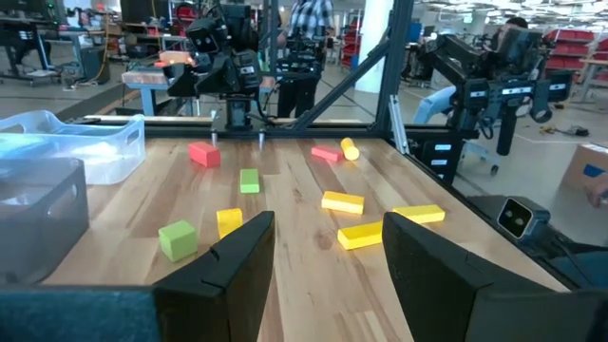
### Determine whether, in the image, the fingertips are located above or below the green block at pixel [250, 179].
In the image, the fingertips are below the green block at pixel [250, 179].

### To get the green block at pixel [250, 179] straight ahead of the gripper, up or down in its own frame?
It's down in the gripper's frame.

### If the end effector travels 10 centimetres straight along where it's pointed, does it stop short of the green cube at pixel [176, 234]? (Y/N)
Y

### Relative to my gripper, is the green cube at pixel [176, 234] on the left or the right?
For the green cube at pixel [176, 234], it's left.

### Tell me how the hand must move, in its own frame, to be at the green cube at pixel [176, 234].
You'd move 15.4 centimetres left, 12.2 centimetres down and 19.8 centimetres forward.

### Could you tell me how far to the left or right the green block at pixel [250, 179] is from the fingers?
From here, 10.5 centimetres left.

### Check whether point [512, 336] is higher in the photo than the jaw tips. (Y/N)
N.

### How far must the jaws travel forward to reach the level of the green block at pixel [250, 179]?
I'd say 38.2 centimetres.

